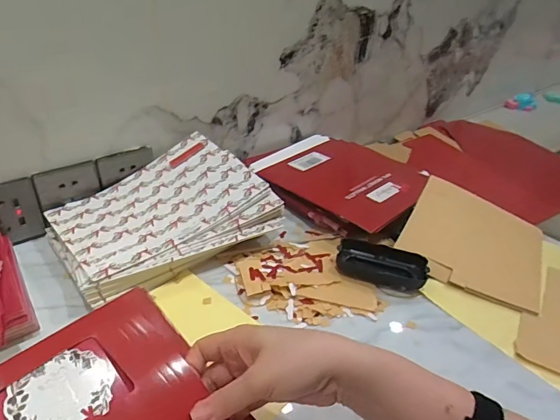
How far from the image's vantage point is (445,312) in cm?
50.2

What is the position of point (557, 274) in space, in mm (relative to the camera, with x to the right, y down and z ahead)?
(371, 86, 584)

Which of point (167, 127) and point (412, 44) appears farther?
point (412, 44)

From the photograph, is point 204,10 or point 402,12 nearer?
point 204,10

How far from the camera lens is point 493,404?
31.7cm

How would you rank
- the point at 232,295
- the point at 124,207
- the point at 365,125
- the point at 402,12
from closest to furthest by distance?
the point at 232,295 < the point at 124,207 < the point at 402,12 < the point at 365,125

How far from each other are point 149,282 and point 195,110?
0.300 m

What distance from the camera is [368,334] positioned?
0.470 m

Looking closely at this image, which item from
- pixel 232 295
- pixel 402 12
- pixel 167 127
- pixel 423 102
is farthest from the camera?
pixel 423 102

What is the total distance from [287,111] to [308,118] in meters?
0.065

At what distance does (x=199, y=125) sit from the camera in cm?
67.6

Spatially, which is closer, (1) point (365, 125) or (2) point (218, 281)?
(2) point (218, 281)

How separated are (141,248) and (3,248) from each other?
16.8 centimetres

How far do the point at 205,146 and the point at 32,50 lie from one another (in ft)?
0.848

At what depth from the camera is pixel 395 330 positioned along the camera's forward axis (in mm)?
474

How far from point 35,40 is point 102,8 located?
93 mm

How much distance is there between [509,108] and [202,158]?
3.916 feet

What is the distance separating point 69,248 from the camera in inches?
19.69

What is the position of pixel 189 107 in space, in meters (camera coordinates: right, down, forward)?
(-0.143, -0.162, 0.653)

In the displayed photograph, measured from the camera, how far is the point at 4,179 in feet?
1.719

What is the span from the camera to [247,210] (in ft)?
1.854

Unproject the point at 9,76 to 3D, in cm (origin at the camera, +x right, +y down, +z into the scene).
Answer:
(-32.4, -16.0, 48.6)

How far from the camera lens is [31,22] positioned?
47.8cm
